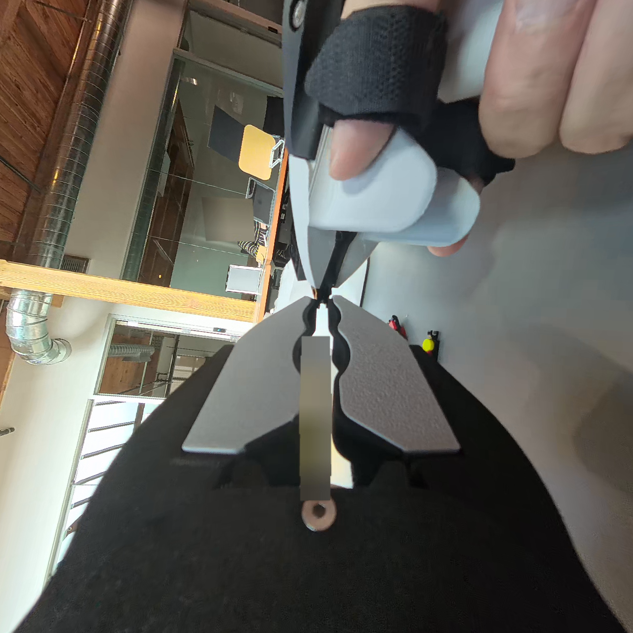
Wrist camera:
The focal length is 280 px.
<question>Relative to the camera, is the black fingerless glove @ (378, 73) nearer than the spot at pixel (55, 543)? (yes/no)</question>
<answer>Yes.</answer>
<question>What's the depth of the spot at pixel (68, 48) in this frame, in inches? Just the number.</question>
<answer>140.7</answer>
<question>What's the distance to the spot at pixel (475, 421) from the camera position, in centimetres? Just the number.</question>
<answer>6.9</answer>
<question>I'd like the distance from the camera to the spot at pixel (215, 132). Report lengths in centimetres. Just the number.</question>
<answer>188.7</answer>
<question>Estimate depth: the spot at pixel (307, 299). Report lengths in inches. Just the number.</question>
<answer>4.8</answer>
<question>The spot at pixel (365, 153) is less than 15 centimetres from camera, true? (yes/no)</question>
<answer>Yes.</answer>
